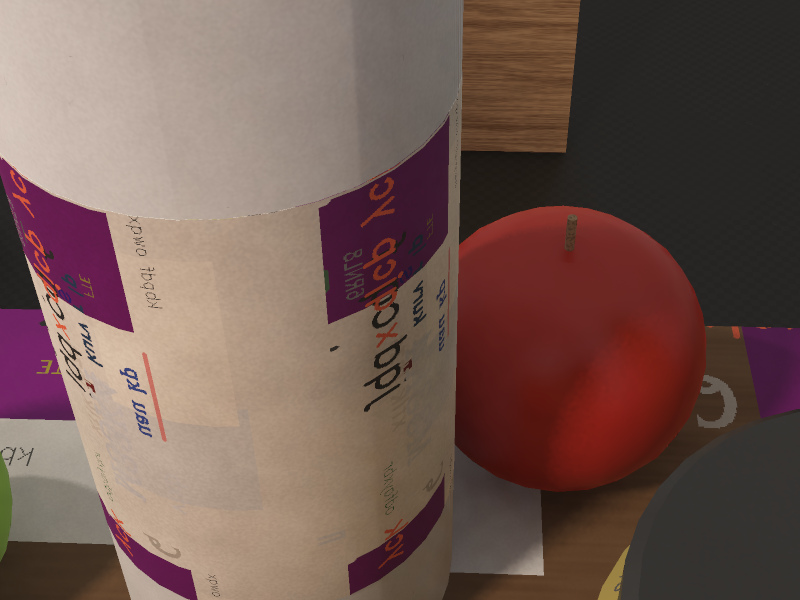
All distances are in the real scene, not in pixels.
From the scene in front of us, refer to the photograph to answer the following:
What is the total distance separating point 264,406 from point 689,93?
1711 mm

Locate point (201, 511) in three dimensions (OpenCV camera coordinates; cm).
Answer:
(-4.1, 4.3, 25.1)

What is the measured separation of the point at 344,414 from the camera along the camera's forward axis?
23.6 cm

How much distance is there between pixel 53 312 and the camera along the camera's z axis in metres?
0.232

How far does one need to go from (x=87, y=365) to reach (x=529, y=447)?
122 millimetres

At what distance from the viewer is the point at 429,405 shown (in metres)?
0.258

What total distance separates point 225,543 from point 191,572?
17 mm

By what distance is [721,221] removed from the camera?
5.336 ft

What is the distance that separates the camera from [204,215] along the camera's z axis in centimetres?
19.5

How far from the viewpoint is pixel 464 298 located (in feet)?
1.031

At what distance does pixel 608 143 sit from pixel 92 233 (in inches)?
63.20

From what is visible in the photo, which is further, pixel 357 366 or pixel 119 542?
pixel 119 542

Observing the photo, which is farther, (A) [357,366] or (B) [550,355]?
(B) [550,355]

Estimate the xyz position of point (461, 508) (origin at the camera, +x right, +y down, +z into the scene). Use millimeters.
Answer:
(17, 59, 344)

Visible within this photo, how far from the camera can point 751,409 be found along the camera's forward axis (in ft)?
1.209

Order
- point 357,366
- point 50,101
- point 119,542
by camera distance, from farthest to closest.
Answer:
point 119,542, point 357,366, point 50,101

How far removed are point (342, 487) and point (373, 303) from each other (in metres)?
0.048

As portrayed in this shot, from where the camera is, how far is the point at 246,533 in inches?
10.01

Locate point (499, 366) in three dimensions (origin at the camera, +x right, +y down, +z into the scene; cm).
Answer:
(2.5, 1.7, 30.4)

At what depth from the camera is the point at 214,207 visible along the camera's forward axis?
19.4cm

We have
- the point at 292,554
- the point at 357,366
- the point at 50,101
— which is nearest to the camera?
the point at 50,101

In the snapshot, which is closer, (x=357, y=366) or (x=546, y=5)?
(x=357, y=366)

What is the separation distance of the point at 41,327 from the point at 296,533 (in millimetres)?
176
